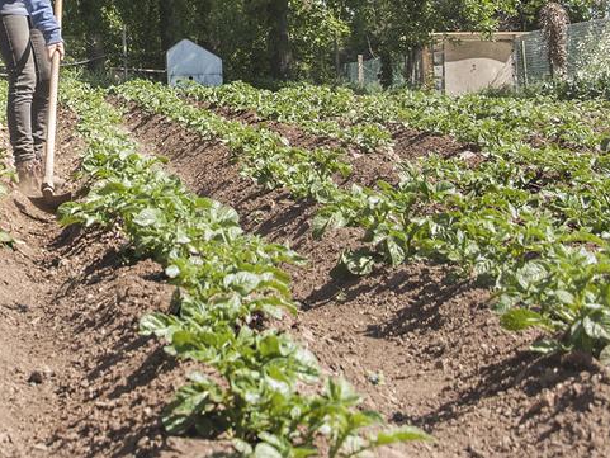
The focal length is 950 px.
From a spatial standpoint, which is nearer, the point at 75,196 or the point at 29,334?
the point at 29,334

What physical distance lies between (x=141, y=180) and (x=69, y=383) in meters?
2.20

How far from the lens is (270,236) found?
6.70 m

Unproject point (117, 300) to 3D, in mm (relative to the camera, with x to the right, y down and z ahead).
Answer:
(-889, 336, 4483)

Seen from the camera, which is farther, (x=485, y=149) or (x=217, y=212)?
(x=485, y=149)

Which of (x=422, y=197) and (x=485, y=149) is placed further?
(x=485, y=149)

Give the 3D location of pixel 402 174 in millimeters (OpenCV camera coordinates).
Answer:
(686, -383, 6664)

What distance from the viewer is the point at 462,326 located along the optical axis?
440cm

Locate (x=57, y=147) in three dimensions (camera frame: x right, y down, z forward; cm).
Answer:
(-295, -97, 1129)

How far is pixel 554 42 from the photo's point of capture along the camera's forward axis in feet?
81.4

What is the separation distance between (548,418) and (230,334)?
1133 millimetres

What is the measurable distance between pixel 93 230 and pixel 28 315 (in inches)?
48.3

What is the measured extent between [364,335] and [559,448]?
1.70m

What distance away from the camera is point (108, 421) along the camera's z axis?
336 centimetres

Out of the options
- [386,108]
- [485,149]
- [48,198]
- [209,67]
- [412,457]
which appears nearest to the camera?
[412,457]

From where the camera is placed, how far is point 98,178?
685cm

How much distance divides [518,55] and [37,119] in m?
22.7

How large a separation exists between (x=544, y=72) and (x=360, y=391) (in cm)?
2432

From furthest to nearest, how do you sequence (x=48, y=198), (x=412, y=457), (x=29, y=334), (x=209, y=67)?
(x=209, y=67)
(x=48, y=198)
(x=29, y=334)
(x=412, y=457)

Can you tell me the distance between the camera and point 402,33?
30676mm

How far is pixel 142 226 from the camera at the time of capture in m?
4.76

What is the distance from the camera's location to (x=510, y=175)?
7.09m

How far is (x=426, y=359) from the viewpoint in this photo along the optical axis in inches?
169
